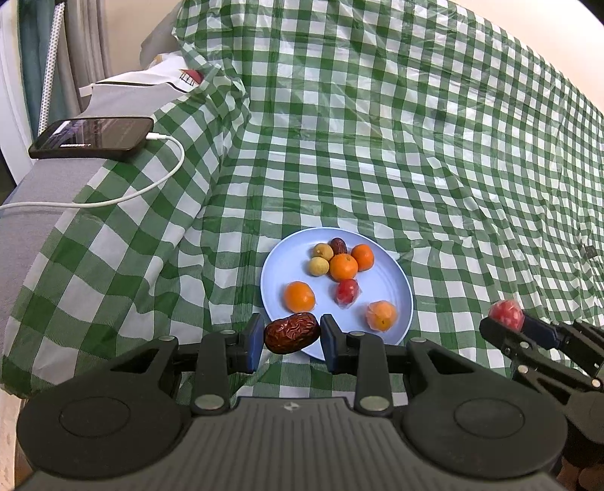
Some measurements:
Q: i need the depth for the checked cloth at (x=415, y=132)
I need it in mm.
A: Somewhere near 599 mm.
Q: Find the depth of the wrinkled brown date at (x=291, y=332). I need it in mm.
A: It's about 138 mm away.
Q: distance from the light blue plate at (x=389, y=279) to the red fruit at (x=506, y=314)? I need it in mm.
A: It's about 221 mm.
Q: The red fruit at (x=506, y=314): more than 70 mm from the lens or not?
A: yes
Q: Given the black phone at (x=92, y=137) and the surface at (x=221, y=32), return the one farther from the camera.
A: Probably the surface at (x=221, y=32).
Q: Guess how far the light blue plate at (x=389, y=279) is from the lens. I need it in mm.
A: Its depth is about 380 mm.
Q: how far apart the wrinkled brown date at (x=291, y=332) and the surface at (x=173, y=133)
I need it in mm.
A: That's roughly 322 mm.
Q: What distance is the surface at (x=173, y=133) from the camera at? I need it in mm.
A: Looks like 331 mm.
